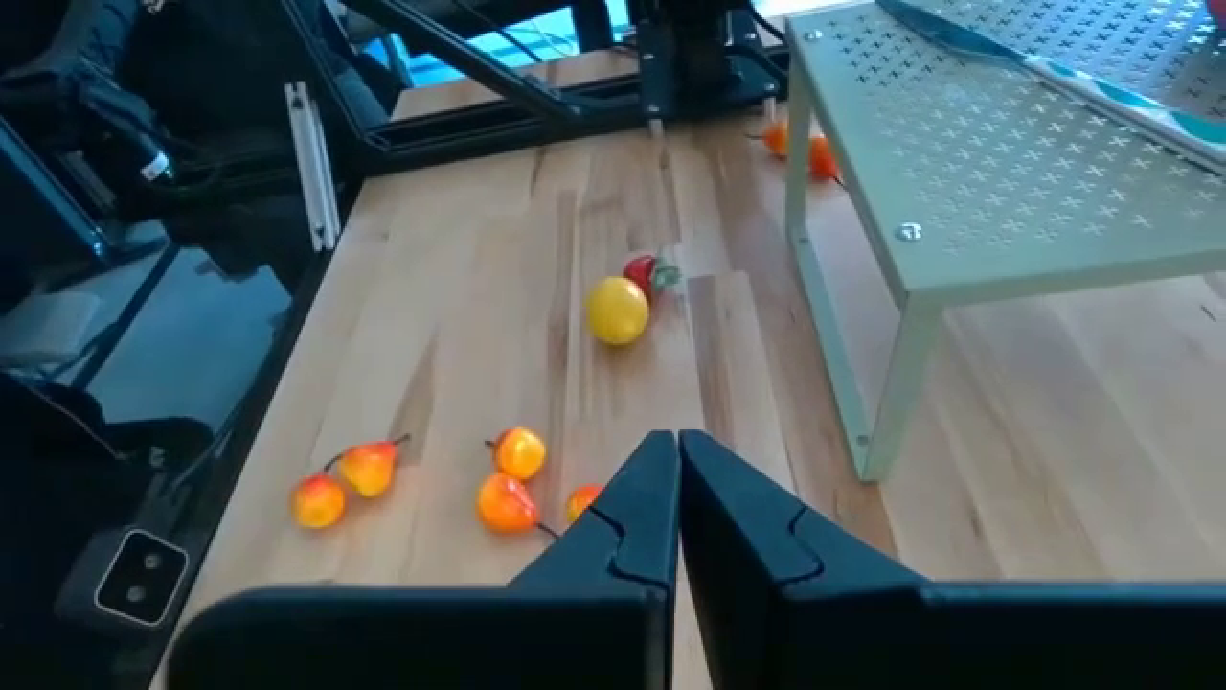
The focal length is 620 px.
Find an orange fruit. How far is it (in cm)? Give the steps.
Position in the image: (317, 501)
Opposite edges: (317, 474), (317, 528)
Apparent size = 528 - 474 = 54 px
True size ~ 3.1 cm
Distance = focal length * true size / apparent size = 620 * 3.1 / 54 = 35.6 cm
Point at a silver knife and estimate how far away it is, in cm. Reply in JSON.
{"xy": [1184, 133], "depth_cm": 22.9}
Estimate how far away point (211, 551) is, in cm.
38.3
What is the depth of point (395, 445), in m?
0.407
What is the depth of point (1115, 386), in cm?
33.9
